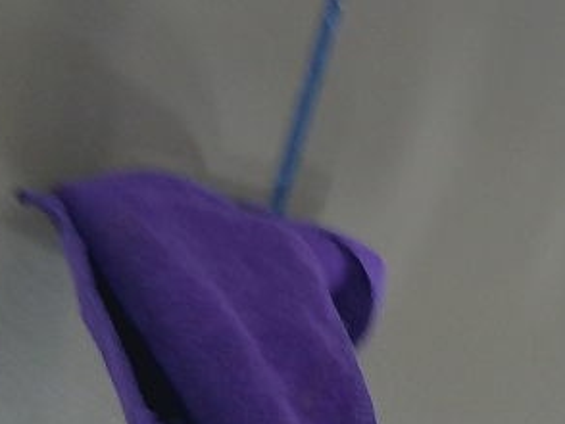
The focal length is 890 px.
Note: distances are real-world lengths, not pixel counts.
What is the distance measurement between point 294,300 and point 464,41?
0.21 meters

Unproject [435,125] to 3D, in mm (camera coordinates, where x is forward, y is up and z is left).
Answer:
(458, 45, -79)

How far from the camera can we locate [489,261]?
52.1 centimetres

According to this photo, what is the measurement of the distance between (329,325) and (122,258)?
0.07m

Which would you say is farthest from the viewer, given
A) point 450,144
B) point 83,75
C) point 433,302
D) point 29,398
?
point 433,302

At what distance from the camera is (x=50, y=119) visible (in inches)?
13.76

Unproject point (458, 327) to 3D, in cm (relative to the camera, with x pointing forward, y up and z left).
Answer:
(52.6, -6.9, -10.4)

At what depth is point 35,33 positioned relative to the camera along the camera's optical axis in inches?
13.19

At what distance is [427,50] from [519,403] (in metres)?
0.28

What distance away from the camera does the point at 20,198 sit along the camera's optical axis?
1.119 feet

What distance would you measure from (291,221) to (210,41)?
0.10 meters

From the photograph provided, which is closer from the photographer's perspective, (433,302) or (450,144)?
(450,144)

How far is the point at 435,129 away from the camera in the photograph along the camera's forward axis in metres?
0.46

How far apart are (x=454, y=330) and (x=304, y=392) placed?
0.951 feet

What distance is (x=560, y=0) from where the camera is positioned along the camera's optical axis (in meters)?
0.48

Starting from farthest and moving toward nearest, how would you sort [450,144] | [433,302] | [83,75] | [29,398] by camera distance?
[433,302] → [450,144] → [29,398] → [83,75]

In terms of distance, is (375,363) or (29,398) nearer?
(29,398)

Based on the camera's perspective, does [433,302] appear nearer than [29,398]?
No

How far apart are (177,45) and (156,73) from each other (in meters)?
0.01

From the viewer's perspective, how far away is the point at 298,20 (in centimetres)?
39.1

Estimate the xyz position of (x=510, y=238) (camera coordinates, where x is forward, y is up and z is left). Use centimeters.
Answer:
(52.4, -1.6, -13.6)

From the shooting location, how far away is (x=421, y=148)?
0.46 meters

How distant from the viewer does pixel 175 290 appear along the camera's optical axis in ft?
0.87
